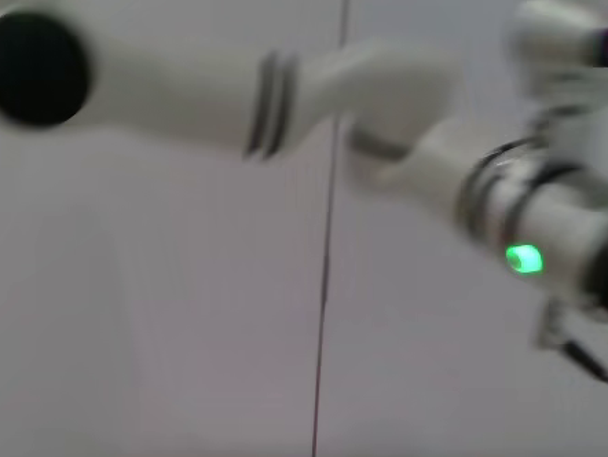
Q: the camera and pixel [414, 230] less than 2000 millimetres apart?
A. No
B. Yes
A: B
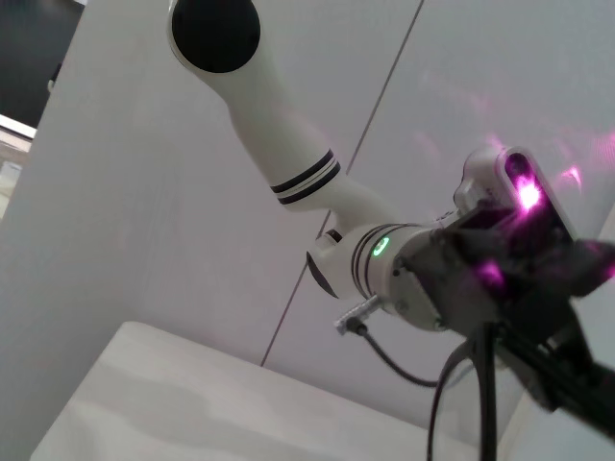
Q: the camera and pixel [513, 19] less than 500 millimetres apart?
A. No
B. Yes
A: A
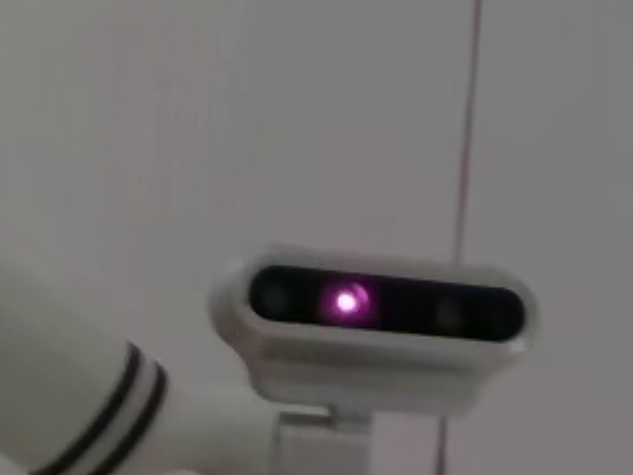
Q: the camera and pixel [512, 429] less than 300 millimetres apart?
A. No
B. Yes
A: A
